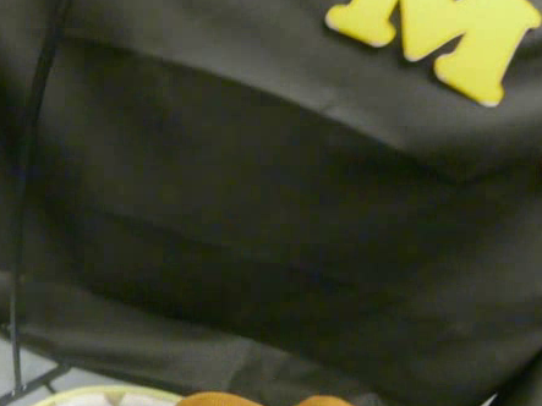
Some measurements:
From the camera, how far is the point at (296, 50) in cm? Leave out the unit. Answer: 56.0
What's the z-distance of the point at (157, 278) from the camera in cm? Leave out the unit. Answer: 74.6
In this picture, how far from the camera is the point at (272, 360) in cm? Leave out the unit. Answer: 86.5
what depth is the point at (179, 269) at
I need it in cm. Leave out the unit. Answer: 73.6
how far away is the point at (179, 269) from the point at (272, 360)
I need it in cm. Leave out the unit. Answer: 35.9
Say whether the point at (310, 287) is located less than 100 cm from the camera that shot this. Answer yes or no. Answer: yes
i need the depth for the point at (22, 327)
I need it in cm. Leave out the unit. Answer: 76.1
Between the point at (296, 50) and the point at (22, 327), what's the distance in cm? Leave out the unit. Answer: 89.6
